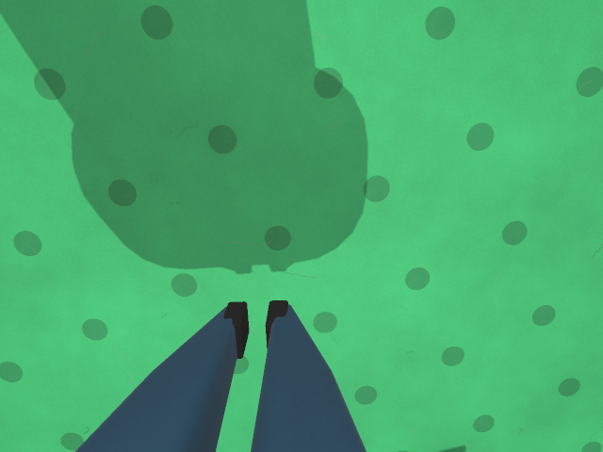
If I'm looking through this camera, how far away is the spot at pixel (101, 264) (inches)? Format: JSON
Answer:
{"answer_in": 7.0}
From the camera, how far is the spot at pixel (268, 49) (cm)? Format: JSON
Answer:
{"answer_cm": 15.5}
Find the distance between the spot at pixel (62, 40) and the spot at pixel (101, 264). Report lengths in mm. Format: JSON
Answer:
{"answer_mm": 93}
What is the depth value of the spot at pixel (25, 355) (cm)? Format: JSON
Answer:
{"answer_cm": 19.0}
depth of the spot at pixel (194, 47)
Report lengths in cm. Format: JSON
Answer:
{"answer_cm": 15.4}
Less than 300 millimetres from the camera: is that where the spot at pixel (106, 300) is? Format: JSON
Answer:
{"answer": true}
